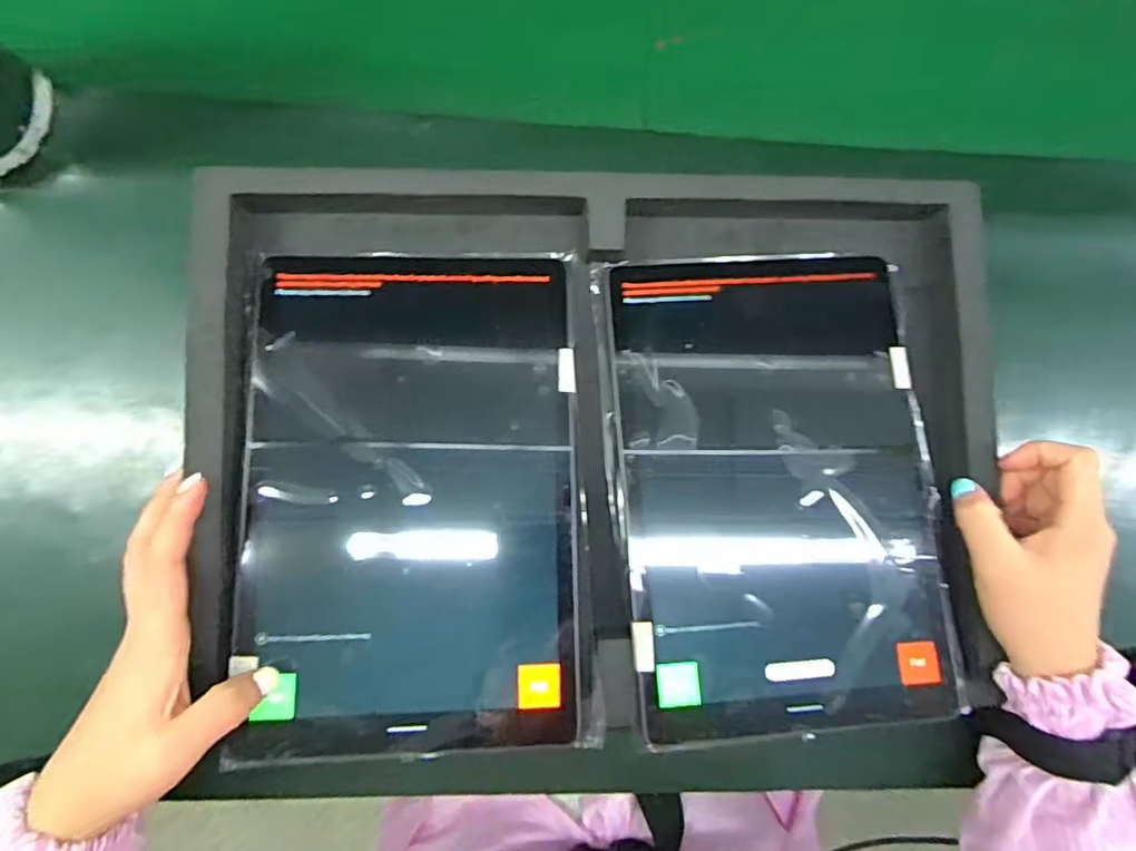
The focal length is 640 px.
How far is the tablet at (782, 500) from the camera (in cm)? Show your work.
Opposite edges: (782, 259), (782, 732)
True size ≈ 25.3 cm
Size in the image = 732 − 259 = 473 px
Distance from the camera = focal length × true size ÷ size in the image = 640 × 25.3 ÷ 473 = 34.2 cm
